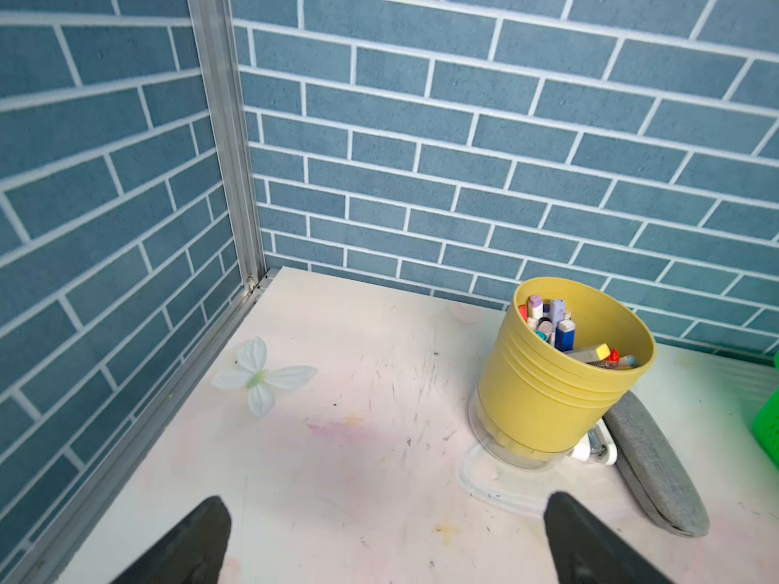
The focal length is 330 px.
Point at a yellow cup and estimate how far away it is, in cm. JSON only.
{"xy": [544, 394], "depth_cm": 26.6}
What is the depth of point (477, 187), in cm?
43.5
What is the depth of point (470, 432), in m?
0.37
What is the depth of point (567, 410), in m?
0.27
